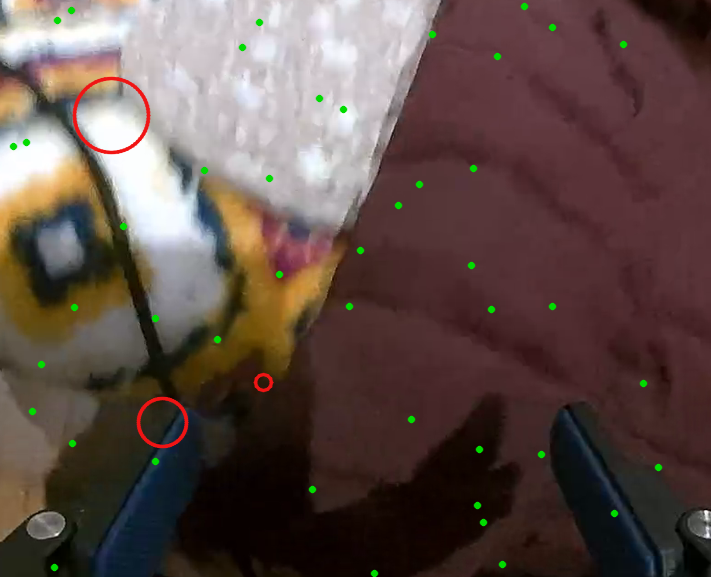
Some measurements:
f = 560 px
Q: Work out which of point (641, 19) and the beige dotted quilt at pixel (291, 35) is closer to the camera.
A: the beige dotted quilt at pixel (291, 35)
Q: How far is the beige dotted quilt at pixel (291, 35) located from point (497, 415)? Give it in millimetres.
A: 161 mm
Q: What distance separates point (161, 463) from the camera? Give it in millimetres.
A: 91 mm
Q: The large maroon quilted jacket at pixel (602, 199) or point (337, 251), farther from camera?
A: the large maroon quilted jacket at pixel (602, 199)
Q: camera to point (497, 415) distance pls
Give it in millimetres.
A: 166 mm
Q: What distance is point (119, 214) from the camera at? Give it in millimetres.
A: 148 mm
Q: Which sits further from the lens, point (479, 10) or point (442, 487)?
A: point (479, 10)
